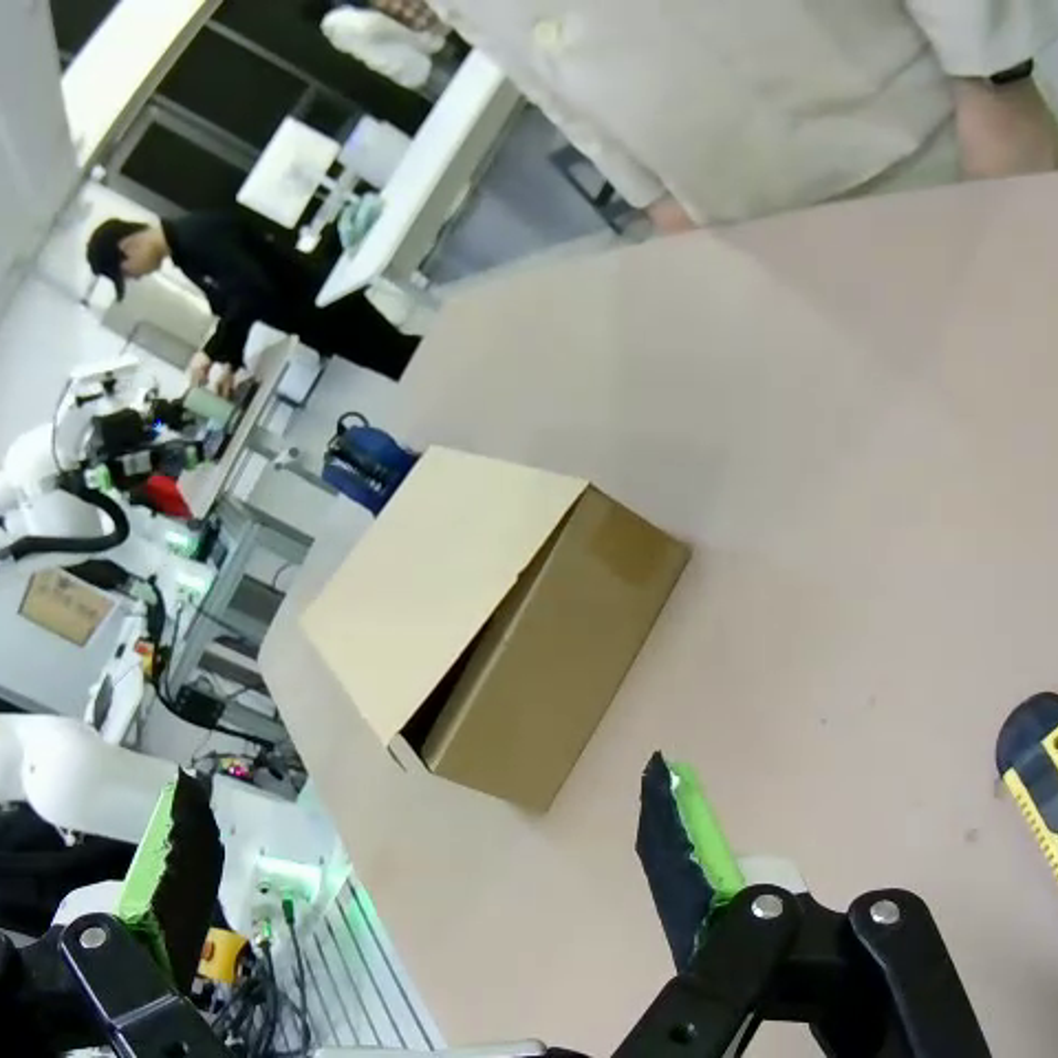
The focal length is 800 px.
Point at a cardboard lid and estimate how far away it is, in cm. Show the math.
Location: (468, 519)
Endpoints: (343, 685), (511, 464)
Size in the image = √((511 − 343)² + (685 − 464)²) = 278 px
Actual size ≈ 18.1 cm
Distance from the camera = focal length × actual size ÷ size in the image = 800 × 18.1 ÷ 278 = 52.1 cm
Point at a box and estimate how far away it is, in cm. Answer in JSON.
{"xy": [483, 622], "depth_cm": 42.9}
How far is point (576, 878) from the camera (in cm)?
41.4
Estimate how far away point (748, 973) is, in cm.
9.1
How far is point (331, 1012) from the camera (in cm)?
78.3
